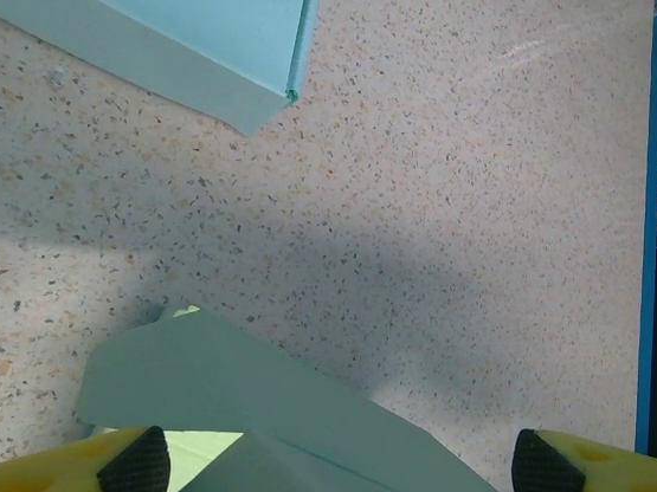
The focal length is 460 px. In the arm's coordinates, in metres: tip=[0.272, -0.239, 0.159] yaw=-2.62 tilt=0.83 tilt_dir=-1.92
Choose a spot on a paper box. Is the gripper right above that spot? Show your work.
Paper box: at (230, 59)
Spot straight below the gripper: (130, 363)
Offset right in the picture: about 0.025 m
Offset up in the picture: about 0.131 m
Picture right, in the arm's axes = (cos(yaw), sin(yaw)) = (cos(-2.62), sin(-2.62)) = (-0.867, -0.498)
Picture up, in the arm's axes = (-sin(yaw), cos(yaw)) = (0.498, -0.867)
Move = offset right * picture right + offset up * picture up = 0.025 * (-0.867, -0.498) + 0.131 * (0.498, -0.867) = (0.044, -0.126) m
Goal = tip + move = (0.272, -0.239) + (0.044, -0.126) = (0.316, -0.365) m
Length of the move = sqrt(0.044^2 + (-0.126)^2) = 0.133 m
Lined up (within 0.02 m)? 0.133 >= 0.02, so no
